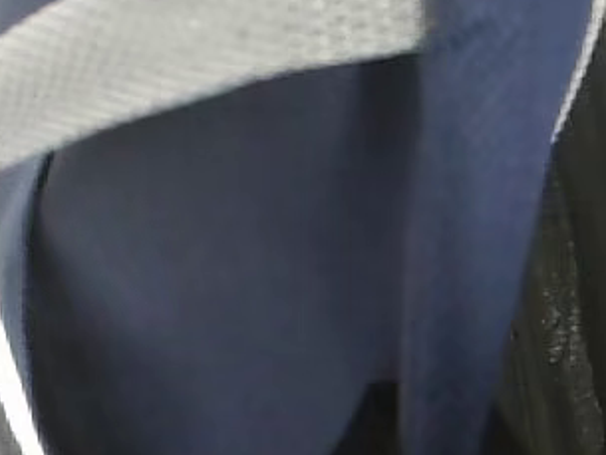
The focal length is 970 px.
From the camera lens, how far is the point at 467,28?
0.272ft

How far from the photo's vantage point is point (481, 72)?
0.08 meters

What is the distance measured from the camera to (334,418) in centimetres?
12.6

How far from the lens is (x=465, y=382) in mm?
91

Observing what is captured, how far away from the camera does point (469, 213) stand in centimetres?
8.6

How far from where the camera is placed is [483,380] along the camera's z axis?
9.1 cm
